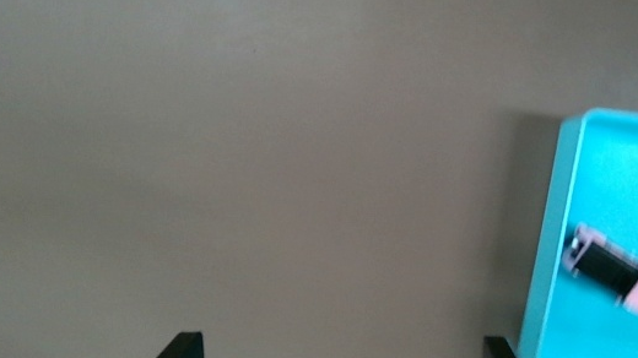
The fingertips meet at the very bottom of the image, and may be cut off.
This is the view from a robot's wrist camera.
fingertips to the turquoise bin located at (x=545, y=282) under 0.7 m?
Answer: Yes
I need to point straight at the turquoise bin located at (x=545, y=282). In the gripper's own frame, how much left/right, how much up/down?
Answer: Right 0.195 m / down 0.099 m
